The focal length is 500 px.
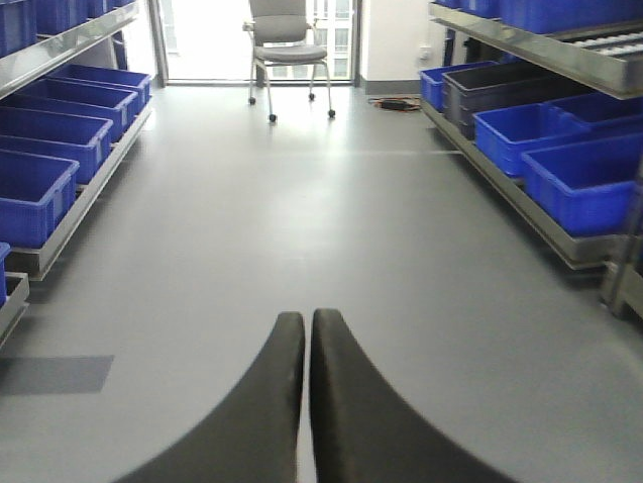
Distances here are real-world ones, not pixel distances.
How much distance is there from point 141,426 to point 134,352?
0.27 m

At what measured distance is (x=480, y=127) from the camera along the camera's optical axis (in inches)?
87.73

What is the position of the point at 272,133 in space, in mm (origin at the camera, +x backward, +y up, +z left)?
(-3124, 681, 312)

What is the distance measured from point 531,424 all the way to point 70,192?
155.3 cm

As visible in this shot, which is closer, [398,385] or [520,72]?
[398,385]

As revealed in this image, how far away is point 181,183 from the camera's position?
98.43 inches

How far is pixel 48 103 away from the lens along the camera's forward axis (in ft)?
7.37

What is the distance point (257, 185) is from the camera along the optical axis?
2.47 meters

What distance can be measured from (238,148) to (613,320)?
2077 millimetres

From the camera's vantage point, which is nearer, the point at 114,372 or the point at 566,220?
the point at 114,372

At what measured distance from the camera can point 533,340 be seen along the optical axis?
1521mm

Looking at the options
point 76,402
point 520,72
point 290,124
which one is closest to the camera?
point 76,402

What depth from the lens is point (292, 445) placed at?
0.07 meters

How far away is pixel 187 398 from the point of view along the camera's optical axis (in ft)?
4.37

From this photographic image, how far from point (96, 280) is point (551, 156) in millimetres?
1707

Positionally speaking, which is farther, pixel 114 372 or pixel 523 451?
pixel 114 372

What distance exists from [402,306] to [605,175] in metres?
0.95

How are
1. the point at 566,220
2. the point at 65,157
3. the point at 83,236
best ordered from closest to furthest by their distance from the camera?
the point at 566,220, the point at 65,157, the point at 83,236

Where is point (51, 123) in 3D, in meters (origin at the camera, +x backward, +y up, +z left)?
(-2.124, 0.507, 1.159)

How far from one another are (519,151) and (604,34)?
18.68 inches

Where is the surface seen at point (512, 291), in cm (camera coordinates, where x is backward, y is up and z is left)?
(-171.8, -16.7, -64.2)

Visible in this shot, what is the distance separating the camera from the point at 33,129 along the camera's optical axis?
2.12 meters

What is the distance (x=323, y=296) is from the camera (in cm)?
170.1
